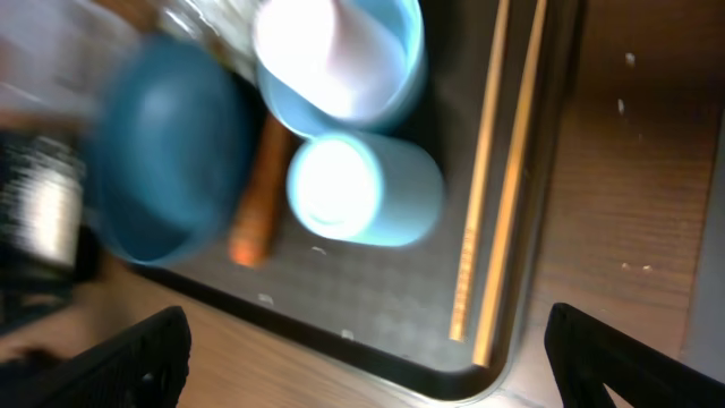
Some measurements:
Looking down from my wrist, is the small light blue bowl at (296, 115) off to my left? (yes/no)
yes
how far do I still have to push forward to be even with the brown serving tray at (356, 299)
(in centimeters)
14.7 centimeters
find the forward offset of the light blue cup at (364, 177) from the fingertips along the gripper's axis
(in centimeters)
10.0 centimeters
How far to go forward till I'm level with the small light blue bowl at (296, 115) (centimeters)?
18.8 centimeters
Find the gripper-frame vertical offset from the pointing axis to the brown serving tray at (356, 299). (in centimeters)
down by 10.8 centimeters
